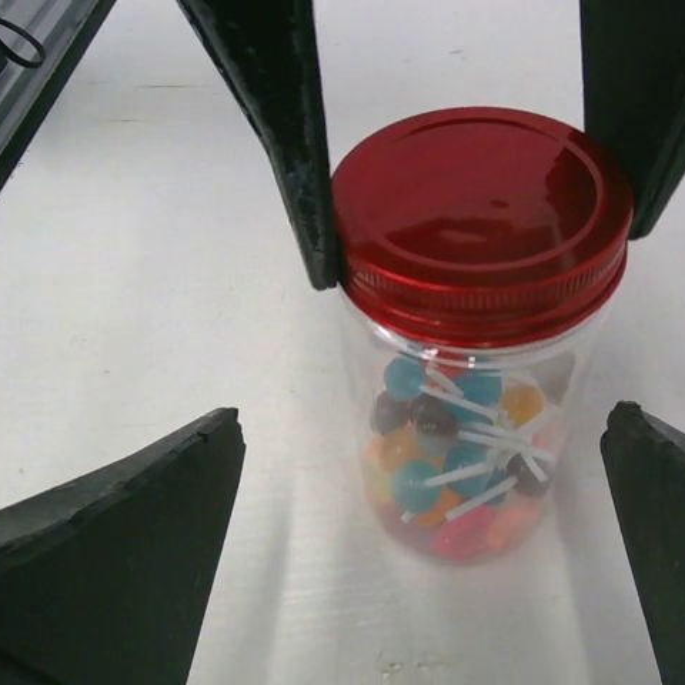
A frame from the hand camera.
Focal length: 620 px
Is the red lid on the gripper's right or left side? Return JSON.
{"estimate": "right"}
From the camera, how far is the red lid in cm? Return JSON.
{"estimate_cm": 11.9}
